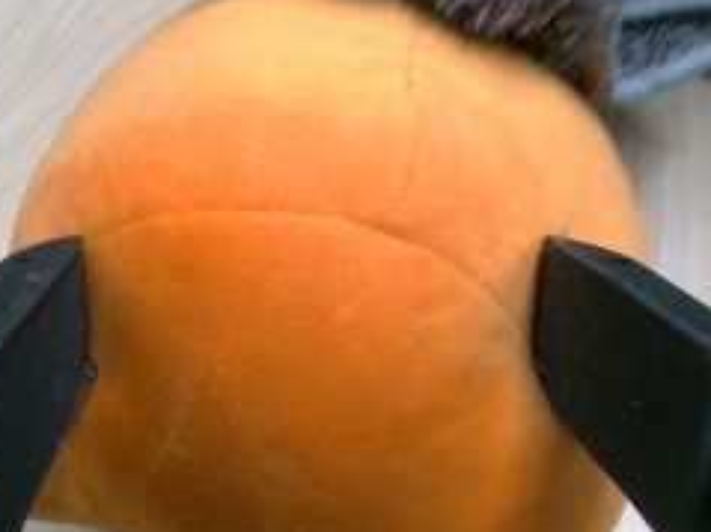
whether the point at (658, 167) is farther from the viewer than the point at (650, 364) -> yes
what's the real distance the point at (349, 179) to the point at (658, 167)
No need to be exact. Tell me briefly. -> 0.18 meters
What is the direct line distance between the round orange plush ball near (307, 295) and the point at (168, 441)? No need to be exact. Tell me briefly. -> 0.03 meters
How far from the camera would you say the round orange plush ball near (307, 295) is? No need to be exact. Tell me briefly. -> Approximately 0.09 meters.
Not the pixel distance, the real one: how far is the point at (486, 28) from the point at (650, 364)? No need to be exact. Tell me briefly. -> Roughly 0.06 meters.
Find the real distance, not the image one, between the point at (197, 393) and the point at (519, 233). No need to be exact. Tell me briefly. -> Just about 0.05 meters.
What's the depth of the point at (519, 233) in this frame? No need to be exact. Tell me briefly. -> Its depth is about 0.10 meters.
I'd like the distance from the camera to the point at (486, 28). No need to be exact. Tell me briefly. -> That's 0.10 meters.
